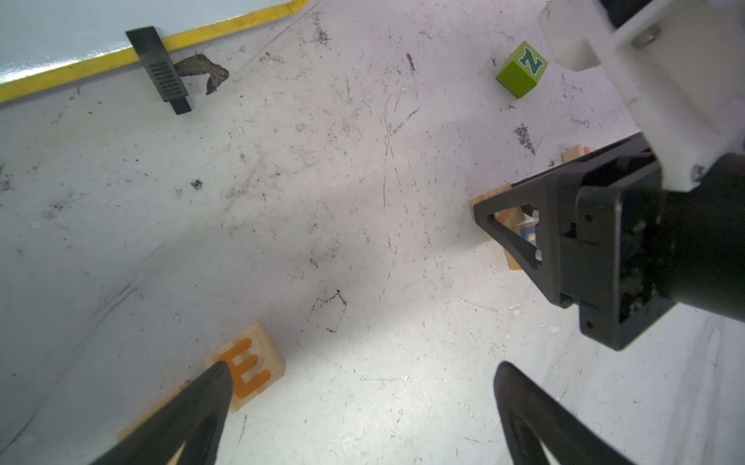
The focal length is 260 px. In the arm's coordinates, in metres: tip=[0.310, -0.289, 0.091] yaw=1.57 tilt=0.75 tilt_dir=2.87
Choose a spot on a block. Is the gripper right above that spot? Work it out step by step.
Block: pixel (249, 354)
Where the gripper would land: (338, 345)
Error right in the picture ~ -0.050 m
Error up in the picture ~ 0.000 m
Picture right, in the arm's axes = (cos(yaw), sin(yaw)) = (cos(1.57), sin(1.57)) = (0.001, 1.000)
Picture up, in the arm's axes = (-sin(yaw), cos(yaw)) = (-1.000, 0.001)
Move = error right * picture right + error up * picture up = -0.050 * (0.001, 1.000) + 0.000 * (-1.000, 0.001) = (0.000, -0.050) m
Goal = tip + move = (0.310, -0.289) + (0.000, -0.050) = (0.310, -0.339) m
Distance to move = sqrt(0.000**2 + (-0.050)**2) = 0.050 m
Lined up (within 0.02 m)? 0.050 >= 0.02, so no
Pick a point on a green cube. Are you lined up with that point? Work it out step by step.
Green cube: pixel (524, 68)
Where the gripper would land: (338, 345)
Error right in the picture ~ 0.148 m
Error up in the picture ~ 0.202 m
Picture right, in the arm's axes = (cos(yaw), sin(yaw)) = (cos(1.57), sin(1.57)) = (0.001, 1.000)
Picture up, in the arm's axes = (-sin(yaw), cos(yaw)) = (-1.000, 0.001)
Move = error right * picture right + error up * picture up = 0.148 * (0.001, 1.000) + 0.202 * (-1.000, 0.001) = (-0.202, 0.148) m
Goal = tip + move = (0.310, -0.289) + (-0.202, 0.148) = (0.108, -0.141) m
Distance to move = sqrt((-0.202)**2 + 0.148**2) = 0.250 m
Lined up (within 0.02 m)? 0.250 >= 0.02, so no
